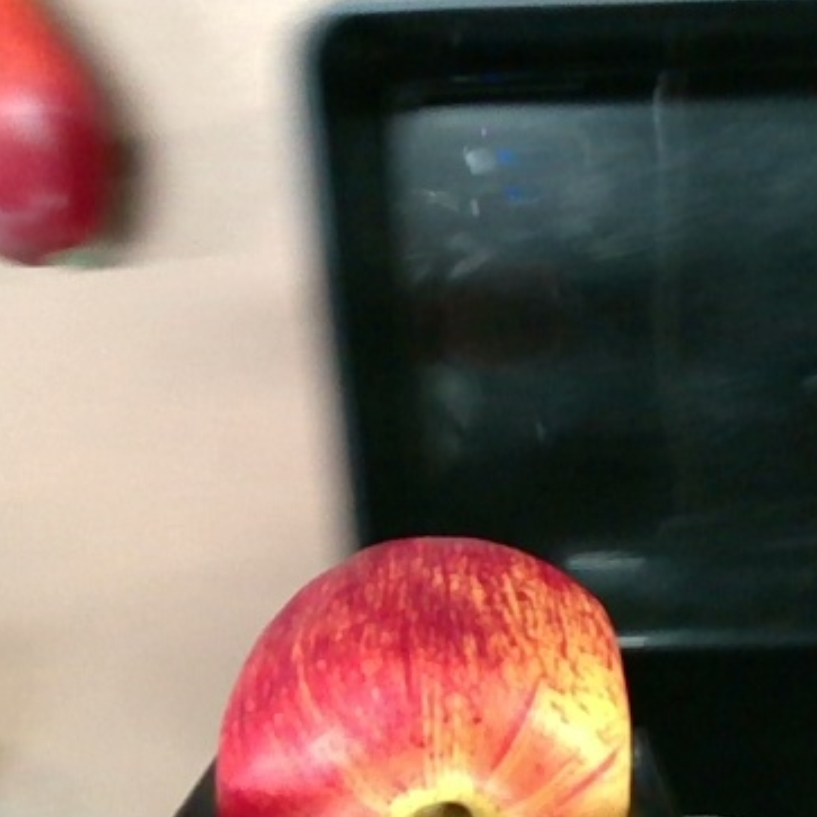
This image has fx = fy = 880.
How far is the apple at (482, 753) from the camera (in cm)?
13.5
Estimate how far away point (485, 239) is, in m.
0.303
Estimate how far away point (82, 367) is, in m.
0.320
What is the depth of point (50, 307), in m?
0.313
